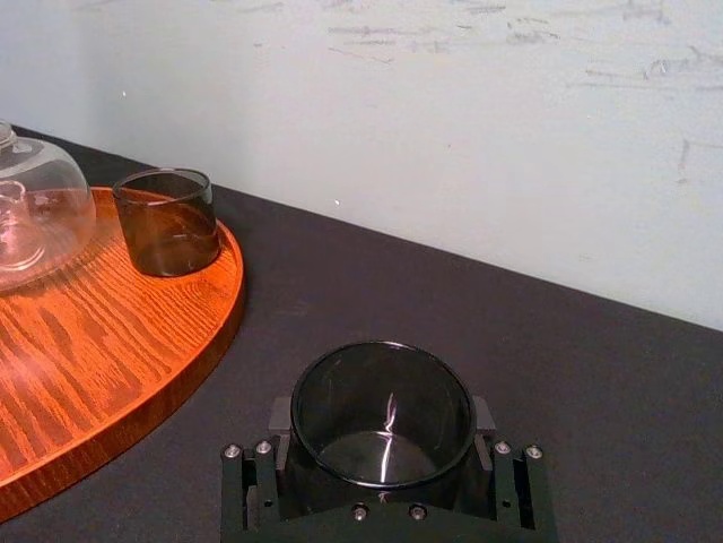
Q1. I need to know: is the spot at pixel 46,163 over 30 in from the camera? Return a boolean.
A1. False

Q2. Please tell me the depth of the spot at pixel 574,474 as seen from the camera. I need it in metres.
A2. Approximately 0.205 m

